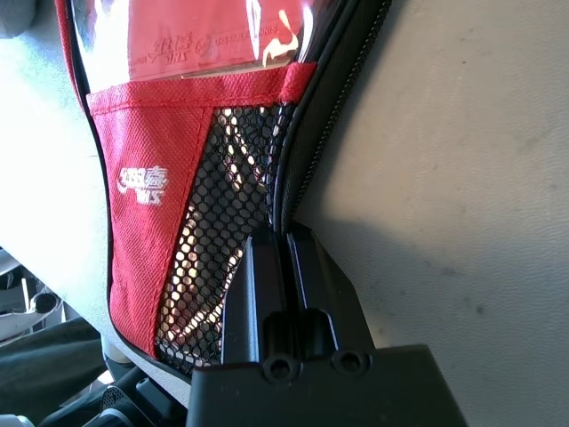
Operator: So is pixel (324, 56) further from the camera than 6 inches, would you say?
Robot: No.
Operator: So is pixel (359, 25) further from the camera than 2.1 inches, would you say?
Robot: Yes.
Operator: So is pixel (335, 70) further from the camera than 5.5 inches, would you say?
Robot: No.
